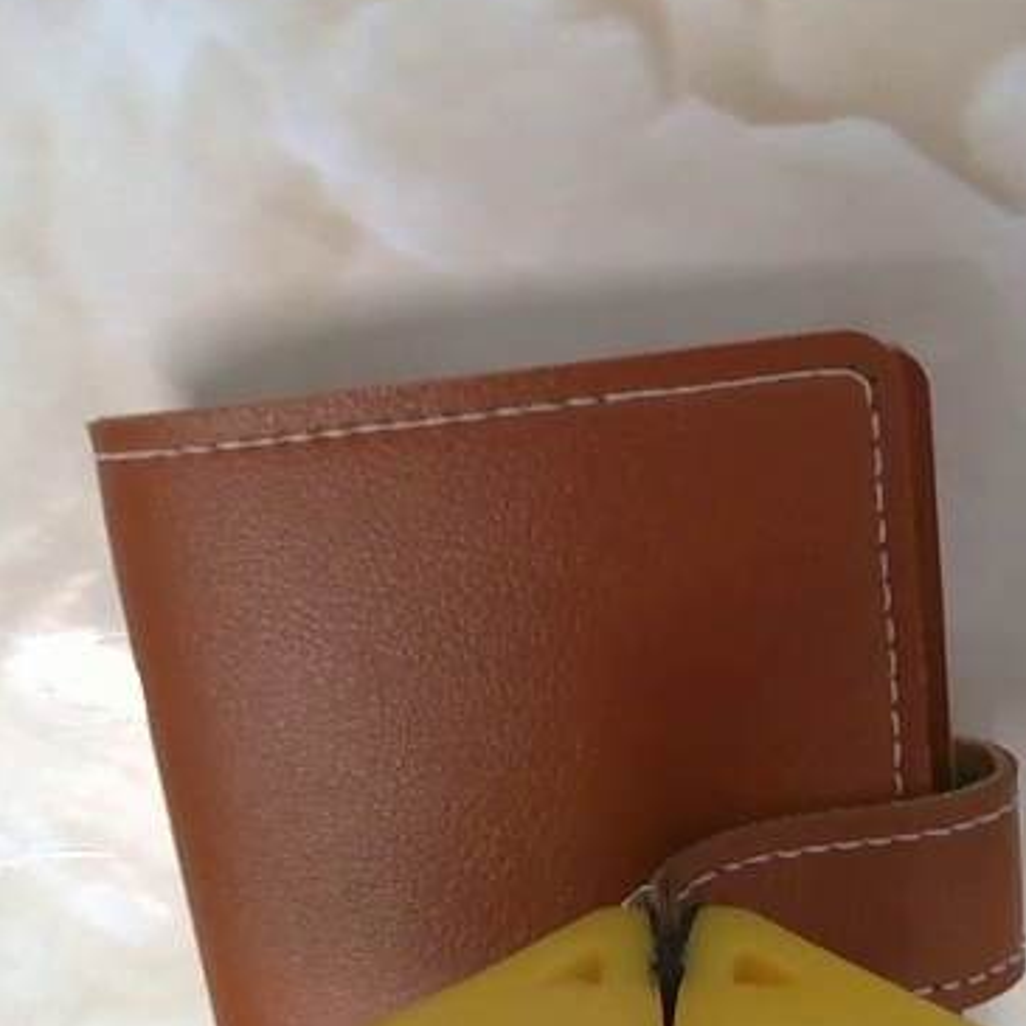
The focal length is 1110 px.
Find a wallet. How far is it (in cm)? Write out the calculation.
Position in the image: (518, 653)
Opposite edges: (158, 758), (943, 664)
Size in the image = √((943 − 158)² + (758 − 664)²) = 791 px
True size ≈ 7.4 cm
Depth = focal length × true size / size in the image = 1110 × 7.4 / 791 = 10.4 cm
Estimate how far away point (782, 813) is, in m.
0.102
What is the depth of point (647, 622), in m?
0.098
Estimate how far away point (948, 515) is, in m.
0.111
